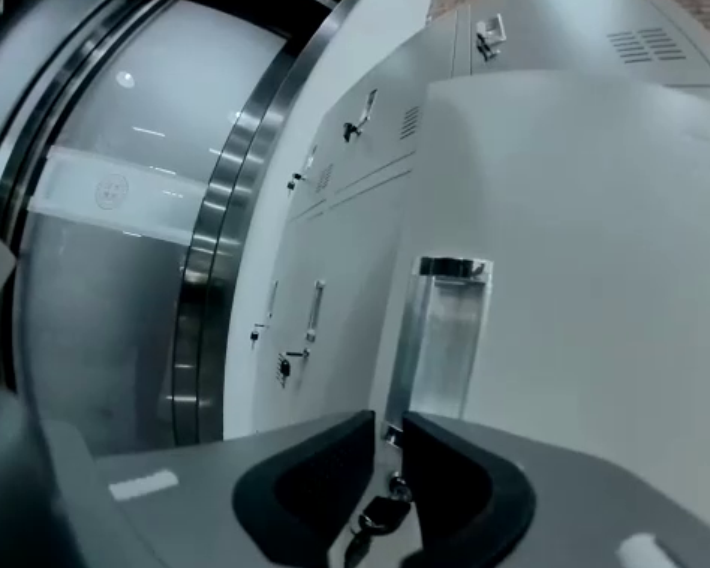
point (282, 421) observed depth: 44 cm
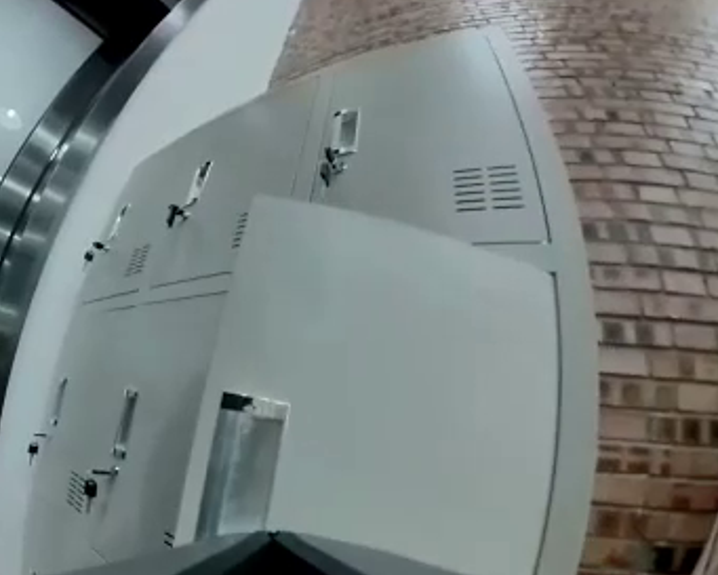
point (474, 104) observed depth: 41 cm
